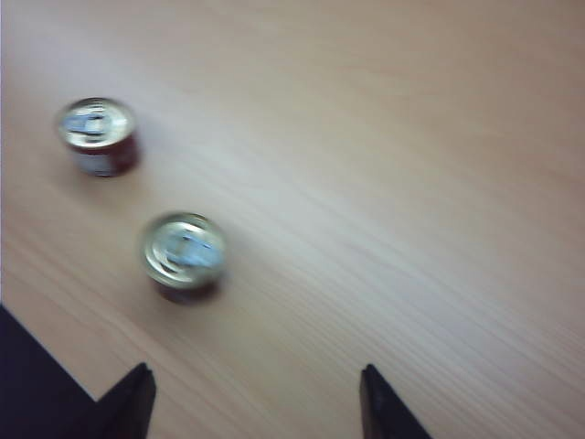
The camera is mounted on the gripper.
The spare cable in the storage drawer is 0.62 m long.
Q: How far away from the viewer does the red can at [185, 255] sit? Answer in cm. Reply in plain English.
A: The camera is 26.4 cm from the red can at [185, 255].
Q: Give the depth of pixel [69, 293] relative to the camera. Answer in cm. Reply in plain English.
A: The camera is 28.4 cm from pixel [69, 293].
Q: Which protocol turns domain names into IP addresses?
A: DNS
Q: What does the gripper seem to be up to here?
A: Probably approaching small cans to pick up
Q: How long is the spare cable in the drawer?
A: 0.62 m
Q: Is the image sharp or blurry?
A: It's fairly blurry, with soft edges throughout.
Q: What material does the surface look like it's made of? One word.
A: Wood
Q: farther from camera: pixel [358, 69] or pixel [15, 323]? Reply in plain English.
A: I think pixel [358, 69].
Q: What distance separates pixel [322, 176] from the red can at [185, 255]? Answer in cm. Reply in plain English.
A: Roughly 14.9 cm in a straight line.
